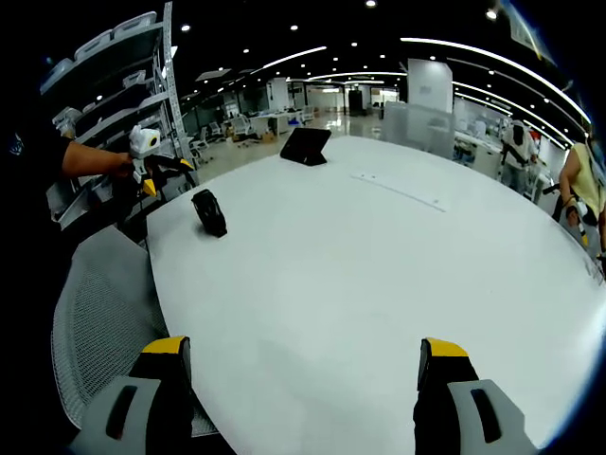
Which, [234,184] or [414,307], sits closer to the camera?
[414,307]

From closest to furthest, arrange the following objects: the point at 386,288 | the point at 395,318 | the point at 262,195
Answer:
the point at 395,318 → the point at 386,288 → the point at 262,195

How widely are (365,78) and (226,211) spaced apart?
6696mm

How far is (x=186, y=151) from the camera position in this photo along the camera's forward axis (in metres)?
0.986

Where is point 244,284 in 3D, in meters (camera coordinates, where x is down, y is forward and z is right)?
(0.067, 0.291, -0.092)

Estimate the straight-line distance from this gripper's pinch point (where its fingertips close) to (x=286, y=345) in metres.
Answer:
0.112

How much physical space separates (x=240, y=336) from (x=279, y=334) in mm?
52

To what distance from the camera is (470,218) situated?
36.3 centimetres

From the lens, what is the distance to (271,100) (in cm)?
494.4

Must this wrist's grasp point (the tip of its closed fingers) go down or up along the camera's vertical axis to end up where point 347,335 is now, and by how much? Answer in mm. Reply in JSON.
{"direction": "down", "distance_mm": 51}

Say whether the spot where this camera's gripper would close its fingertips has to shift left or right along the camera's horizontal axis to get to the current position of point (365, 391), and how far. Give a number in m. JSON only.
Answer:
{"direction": "right", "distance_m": 0.060}

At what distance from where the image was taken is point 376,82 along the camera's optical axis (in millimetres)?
4381

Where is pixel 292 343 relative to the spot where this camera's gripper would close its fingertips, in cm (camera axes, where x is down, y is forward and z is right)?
(6.0, 9.1, -2.0)

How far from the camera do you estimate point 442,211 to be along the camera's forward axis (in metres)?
0.389

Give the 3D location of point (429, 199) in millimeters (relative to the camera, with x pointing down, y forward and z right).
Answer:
(-105, 433, 316)

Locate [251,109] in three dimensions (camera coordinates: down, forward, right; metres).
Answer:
(-4.085, 5.110, -1.671)

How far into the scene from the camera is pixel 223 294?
27.9 cm

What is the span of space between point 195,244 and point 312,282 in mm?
266

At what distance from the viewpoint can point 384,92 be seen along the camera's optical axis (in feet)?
14.453

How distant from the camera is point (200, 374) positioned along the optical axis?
0.594ft

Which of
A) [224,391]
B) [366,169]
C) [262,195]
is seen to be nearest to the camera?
[224,391]

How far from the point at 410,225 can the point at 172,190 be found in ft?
4.109

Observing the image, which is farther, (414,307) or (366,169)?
(366,169)

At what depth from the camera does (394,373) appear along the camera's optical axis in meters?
0.172

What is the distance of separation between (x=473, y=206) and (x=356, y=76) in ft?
21.866

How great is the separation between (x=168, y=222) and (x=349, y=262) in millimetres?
500
